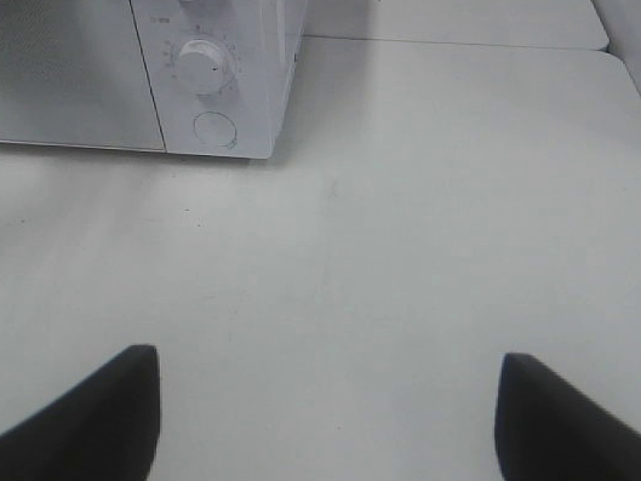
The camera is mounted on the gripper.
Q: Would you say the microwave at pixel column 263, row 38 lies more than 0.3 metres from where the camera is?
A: yes
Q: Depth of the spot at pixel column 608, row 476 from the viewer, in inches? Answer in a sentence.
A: The distance between the lens and the spot at pixel column 608, row 476 is 3.2 inches.
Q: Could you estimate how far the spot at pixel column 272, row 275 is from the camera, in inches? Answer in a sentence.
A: The distance between the lens and the spot at pixel column 272, row 275 is 17.7 inches.
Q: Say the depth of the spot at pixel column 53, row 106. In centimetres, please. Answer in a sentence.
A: The spot at pixel column 53, row 106 lies at roughly 49.2 centimetres from the camera.
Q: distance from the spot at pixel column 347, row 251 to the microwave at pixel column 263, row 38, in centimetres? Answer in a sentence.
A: The distance of the spot at pixel column 347, row 251 from the microwave at pixel column 263, row 38 is about 16.8 centimetres.
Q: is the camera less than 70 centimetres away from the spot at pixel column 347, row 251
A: yes
